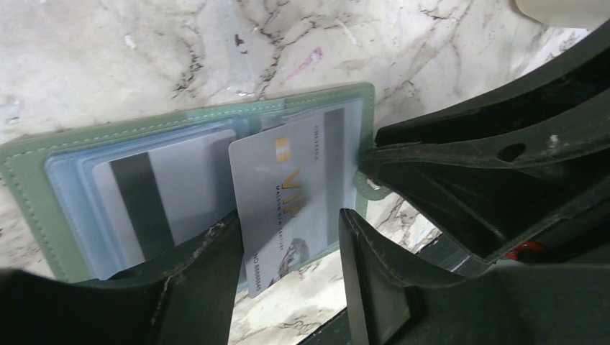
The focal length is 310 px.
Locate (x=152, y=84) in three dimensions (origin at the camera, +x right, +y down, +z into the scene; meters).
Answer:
(-0.057, -0.034, 0.114)

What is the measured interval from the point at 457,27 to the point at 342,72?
0.306 feet

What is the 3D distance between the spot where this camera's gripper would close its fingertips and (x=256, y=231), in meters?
0.020

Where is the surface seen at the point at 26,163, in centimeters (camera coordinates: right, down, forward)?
(-9.4, -0.4, 10.3)

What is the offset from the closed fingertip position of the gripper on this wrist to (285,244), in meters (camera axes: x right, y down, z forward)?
(-0.005, 0.019, 0.022)

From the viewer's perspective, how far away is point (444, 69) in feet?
0.663

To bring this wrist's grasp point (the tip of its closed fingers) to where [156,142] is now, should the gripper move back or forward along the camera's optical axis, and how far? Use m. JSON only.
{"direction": "back", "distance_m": 0.027}

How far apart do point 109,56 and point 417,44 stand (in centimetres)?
15.6

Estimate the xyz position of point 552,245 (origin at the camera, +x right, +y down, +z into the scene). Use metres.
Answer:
(0.102, 0.029, 0.129)

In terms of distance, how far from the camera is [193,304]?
0.254ft

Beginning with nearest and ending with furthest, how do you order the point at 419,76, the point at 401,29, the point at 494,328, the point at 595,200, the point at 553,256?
the point at 494,328 → the point at 595,200 → the point at 553,256 → the point at 401,29 → the point at 419,76

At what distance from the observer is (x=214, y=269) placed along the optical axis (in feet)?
0.311

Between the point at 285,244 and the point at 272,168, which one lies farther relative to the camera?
the point at 285,244

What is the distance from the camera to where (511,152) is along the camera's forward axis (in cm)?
11.1

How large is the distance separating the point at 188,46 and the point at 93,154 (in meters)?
0.053

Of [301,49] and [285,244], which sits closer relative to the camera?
[301,49]

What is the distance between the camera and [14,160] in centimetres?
10.1

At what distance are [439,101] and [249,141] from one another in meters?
0.143

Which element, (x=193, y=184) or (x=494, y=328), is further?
(x=193, y=184)

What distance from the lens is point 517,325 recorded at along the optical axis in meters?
0.031

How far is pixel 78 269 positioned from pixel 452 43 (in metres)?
0.232

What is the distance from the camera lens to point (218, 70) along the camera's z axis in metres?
0.125

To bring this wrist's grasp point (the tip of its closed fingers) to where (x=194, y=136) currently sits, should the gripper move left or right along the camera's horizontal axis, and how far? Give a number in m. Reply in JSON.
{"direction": "left", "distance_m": 0.040}

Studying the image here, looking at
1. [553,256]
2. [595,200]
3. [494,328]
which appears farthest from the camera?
[553,256]

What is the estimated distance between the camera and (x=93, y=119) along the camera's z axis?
108 millimetres

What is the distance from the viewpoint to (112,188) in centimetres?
12.0

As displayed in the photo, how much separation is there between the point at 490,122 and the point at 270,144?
10.1cm
